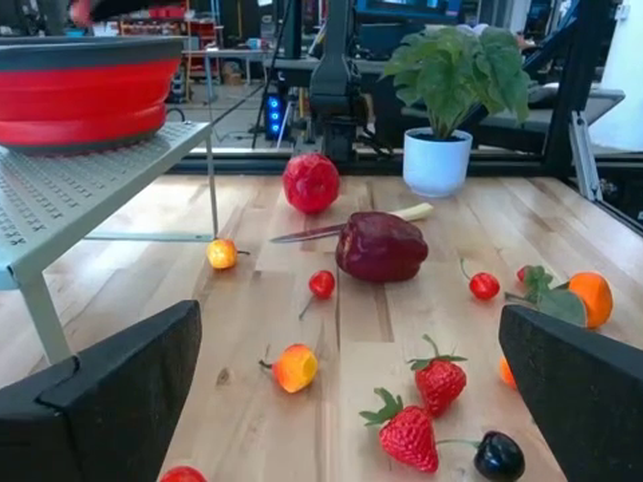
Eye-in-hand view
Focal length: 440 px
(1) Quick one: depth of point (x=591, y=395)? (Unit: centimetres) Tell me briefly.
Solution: The distance between the lens and point (x=591, y=395) is 7.8 centimetres.
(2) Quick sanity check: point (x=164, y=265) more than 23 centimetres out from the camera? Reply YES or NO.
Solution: YES
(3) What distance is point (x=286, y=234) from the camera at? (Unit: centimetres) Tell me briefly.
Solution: Looking through the camera, point (x=286, y=234) is about 52.4 centimetres away.
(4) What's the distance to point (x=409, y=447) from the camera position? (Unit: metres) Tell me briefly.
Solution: From where the picture was taken, point (x=409, y=447) is about 0.236 metres away.
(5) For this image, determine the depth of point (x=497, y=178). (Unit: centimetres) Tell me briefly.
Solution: Seen from the camera, point (x=497, y=178) lies at a depth of 72.8 centimetres.
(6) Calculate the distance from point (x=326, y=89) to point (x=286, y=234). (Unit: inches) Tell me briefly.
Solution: Point (x=326, y=89) and point (x=286, y=234) are 10.5 inches apart.
